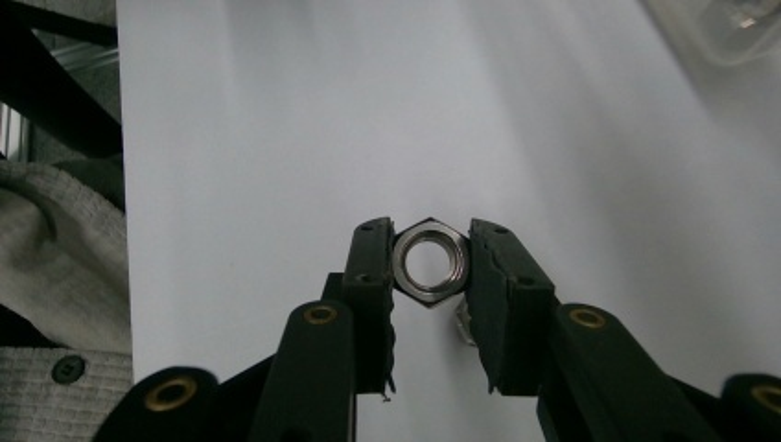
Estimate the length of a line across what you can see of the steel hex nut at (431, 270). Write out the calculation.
Real size ≈ 2.2 cm
Opposite edges: (431, 218), (431, 306)
Size in the image = 306 - 218 = 88 px
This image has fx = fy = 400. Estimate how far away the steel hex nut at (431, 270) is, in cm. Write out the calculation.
Depth = focal length · real size / size in the image = 400 · 2.2 / 88 = 10.0 cm
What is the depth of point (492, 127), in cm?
15.7
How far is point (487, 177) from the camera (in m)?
0.152
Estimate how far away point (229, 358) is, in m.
0.148
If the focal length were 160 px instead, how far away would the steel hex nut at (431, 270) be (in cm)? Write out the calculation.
Depth = focal length · real size / size in the image = 160 · 2.2 / 88 = 4.0 cm
